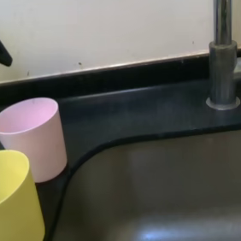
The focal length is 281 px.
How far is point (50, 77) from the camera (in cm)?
51.6
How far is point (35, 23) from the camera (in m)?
0.48
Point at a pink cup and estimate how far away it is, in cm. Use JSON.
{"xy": [29, 138], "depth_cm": 30.0}
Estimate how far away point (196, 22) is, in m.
0.48
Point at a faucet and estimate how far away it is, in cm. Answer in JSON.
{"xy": [221, 27], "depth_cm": 36.9}
